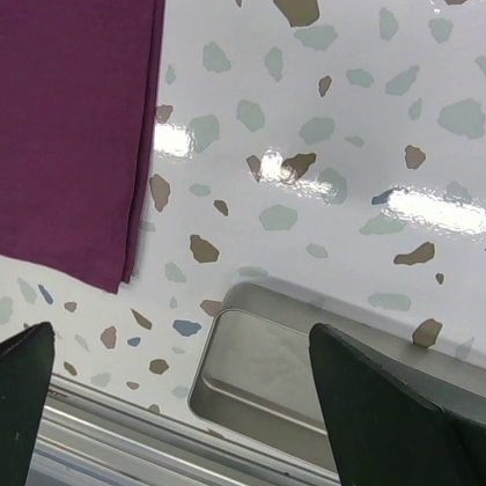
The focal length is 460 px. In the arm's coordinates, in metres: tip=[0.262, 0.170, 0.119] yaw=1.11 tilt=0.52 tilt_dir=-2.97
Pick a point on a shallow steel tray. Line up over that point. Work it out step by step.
Shallow steel tray: at (269, 376)
Where the gripper would land: (248, 224)
Offset right in the picture ~ 0.020 m
Offset up in the picture ~ -0.101 m
Picture right, in the arm's axes = (cos(yaw), sin(yaw)) = (cos(1.11), sin(1.11)) = (0.445, 0.896)
Picture up, in the arm's axes = (-sin(yaw), cos(yaw)) = (-0.896, 0.445)
Move = offset right * picture right + offset up * picture up = 0.020 * (0.445, 0.896) + (-0.101) * (-0.896, 0.445) = (0.099, -0.027) m
Target = tip + move = (0.262, 0.170) + (0.099, -0.027) = (0.361, 0.143) m
Distance to move = sqrt(0.099**2 + (-0.027)**2) = 0.103 m
Already lined up (within 0.02 m)? 0.103 >= 0.02, so no
